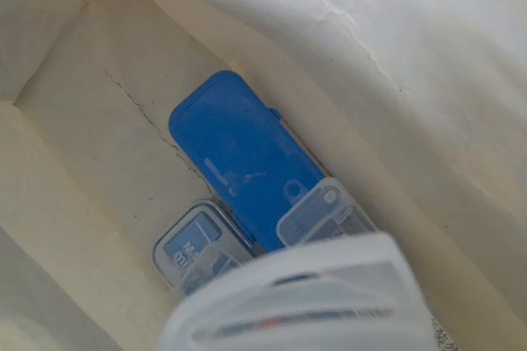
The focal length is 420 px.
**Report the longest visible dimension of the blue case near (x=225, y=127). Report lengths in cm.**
Best guess, 8.0 centimeters.

